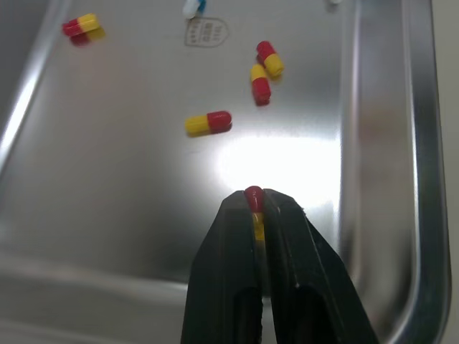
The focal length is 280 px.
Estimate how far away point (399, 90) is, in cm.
11.2
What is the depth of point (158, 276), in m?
0.115
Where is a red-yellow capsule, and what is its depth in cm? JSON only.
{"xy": [87, 23], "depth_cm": 14.9}
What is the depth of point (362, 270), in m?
0.106
